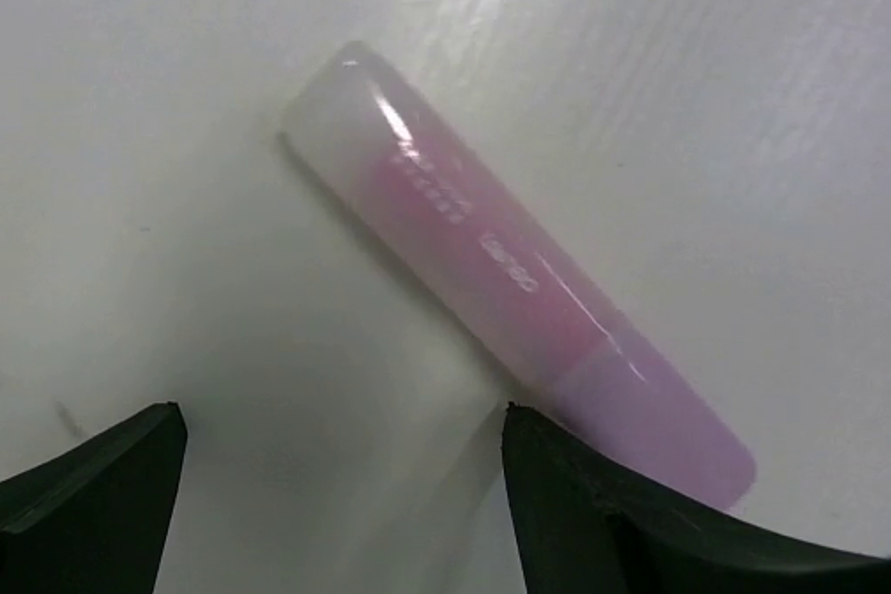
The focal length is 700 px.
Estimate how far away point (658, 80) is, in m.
0.133
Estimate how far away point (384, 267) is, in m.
0.142
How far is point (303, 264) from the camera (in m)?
0.142
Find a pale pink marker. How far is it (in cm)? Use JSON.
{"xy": [359, 126], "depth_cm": 13.5}
